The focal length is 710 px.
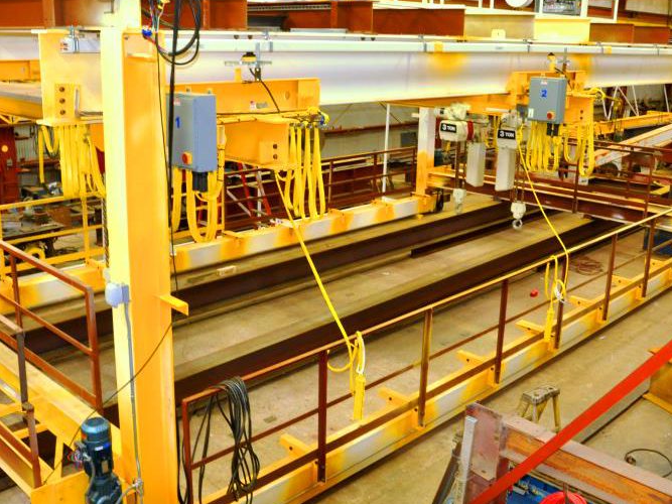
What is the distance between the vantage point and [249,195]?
50.9ft

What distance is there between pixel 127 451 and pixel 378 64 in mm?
3822

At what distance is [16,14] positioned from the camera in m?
5.04

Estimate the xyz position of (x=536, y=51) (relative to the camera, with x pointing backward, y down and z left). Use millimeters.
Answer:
(-8488, -2415, -2420)

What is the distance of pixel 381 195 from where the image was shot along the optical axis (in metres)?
12.6

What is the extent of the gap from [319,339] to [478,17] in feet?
14.7

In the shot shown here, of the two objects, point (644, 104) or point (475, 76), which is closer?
point (475, 76)

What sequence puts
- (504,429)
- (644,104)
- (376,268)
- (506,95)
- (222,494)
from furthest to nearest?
(644,104)
(376,268)
(506,95)
(222,494)
(504,429)

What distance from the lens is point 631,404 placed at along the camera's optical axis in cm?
748

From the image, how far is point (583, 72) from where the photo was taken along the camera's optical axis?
9.27m

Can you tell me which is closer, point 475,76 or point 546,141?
point 475,76

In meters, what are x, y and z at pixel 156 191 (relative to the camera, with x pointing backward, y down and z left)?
(-4.38, -0.38, 1.11)

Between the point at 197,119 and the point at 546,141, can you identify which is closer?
the point at 197,119

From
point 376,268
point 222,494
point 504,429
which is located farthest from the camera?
point 376,268

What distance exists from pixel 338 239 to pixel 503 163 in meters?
2.86

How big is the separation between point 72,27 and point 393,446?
433 centimetres

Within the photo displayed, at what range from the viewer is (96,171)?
6435 millimetres

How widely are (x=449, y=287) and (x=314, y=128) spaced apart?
179 inches

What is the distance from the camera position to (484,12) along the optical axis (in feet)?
28.6

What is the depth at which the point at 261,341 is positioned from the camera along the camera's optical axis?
7595mm

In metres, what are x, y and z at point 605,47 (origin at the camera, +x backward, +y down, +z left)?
(-9.59, -2.78, -3.67)

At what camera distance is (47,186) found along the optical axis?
14305 millimetres

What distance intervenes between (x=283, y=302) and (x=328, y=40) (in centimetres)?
470
